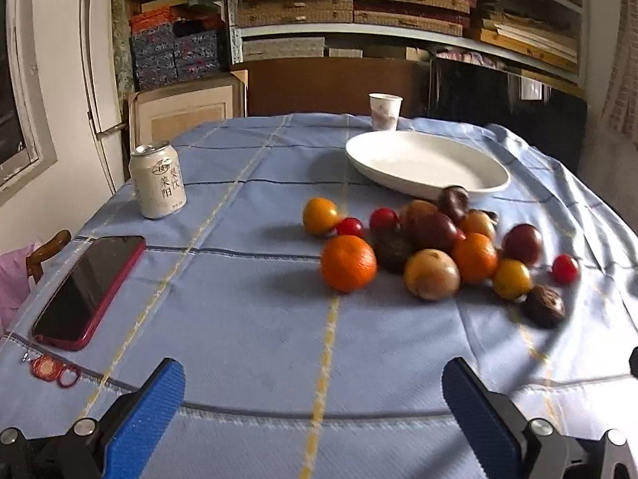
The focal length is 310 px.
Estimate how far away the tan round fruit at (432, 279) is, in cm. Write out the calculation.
Actual size ≈ 4.2 cm
Endpoints: (424, 250), (438, 300)
Size in the image = √((438 − 424)² + (300 − 250)²) = 52 px
Distance from the camera = focal length × actual size / size in the image = 310 × 4.2 / 52 = 25.0 cm
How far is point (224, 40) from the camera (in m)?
1.202
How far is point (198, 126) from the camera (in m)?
0.711
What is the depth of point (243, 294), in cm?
25.8
